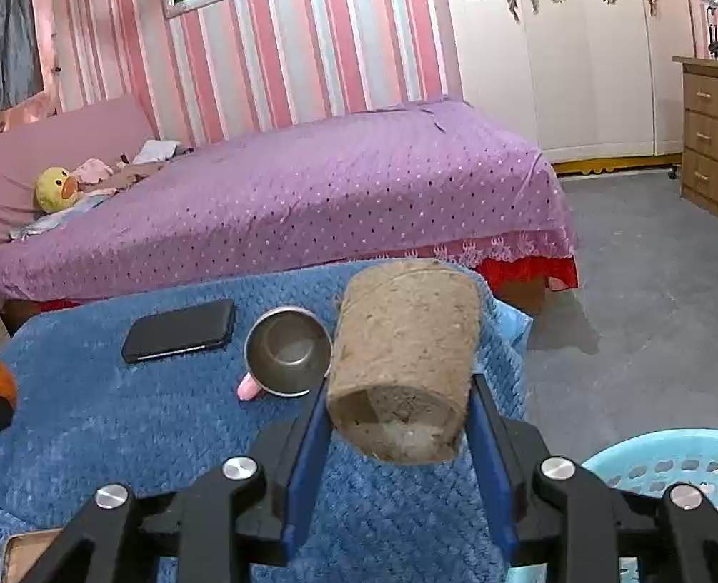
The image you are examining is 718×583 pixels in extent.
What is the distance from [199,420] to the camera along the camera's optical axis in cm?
38.5

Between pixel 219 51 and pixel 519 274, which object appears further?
pixel 219 51

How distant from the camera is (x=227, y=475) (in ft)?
0.257

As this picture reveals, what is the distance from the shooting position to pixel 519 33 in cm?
194.3

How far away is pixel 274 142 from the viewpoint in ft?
6.803

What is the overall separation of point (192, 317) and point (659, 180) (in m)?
2.523

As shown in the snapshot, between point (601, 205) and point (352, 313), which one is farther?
point (601, 205)

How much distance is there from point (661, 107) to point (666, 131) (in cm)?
15.9

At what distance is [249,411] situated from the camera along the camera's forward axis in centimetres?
38.1

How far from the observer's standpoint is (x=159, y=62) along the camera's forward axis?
2.660 m

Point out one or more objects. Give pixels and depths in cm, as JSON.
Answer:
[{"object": "cardboard roll", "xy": [404, 367], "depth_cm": 10.5}]

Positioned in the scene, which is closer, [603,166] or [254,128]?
[603,166]

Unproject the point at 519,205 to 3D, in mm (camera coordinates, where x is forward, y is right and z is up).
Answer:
(1023, 393, 211)

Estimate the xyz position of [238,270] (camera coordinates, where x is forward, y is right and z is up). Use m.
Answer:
(1.173, -0.328, 0.056)

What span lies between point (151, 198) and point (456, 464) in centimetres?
158.8

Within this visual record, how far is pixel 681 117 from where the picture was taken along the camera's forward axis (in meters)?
2.009

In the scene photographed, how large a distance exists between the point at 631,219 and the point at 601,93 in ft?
2.950

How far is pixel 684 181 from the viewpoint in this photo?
68.34 inches
